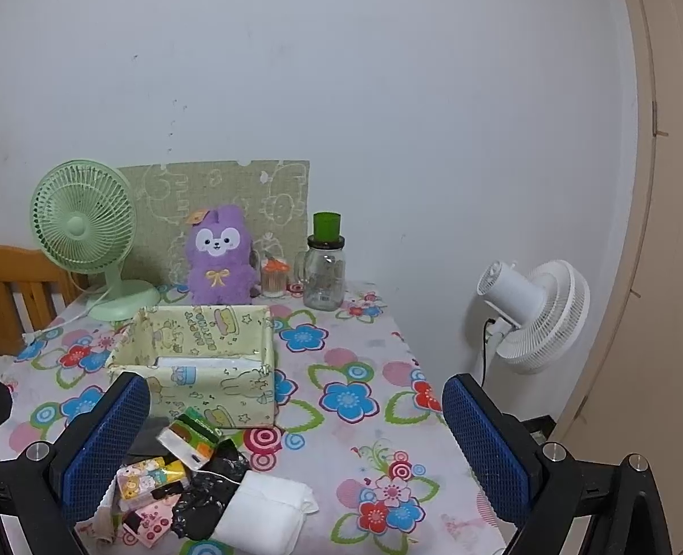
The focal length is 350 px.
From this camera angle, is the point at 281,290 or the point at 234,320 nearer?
the point at 234,320

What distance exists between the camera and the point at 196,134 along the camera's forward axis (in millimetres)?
658

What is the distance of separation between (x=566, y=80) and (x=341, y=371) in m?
0.971

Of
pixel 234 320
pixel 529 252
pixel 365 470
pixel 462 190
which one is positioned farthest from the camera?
pixel 529 252

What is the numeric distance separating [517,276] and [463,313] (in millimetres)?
238

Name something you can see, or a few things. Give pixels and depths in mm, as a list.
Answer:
- desk (356, 454): 374 mm

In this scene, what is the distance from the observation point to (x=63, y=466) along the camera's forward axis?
5.3 cm

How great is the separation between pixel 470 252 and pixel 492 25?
0.597m

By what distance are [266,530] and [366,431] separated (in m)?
0.190

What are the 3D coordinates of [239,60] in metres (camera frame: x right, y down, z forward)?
(-0.201, -0.458, 0.612)

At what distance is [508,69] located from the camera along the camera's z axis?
0.699 m

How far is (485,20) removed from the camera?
0.640 metres

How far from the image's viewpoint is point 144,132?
630 millimetres

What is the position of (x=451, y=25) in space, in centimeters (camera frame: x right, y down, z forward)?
(27.9, -58.3, 64.2)

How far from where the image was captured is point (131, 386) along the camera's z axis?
0.091 meters

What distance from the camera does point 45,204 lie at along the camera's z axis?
1.445 feet

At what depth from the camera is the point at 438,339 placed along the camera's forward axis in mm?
956

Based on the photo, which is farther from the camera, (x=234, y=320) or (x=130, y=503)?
(x=234, y=320)
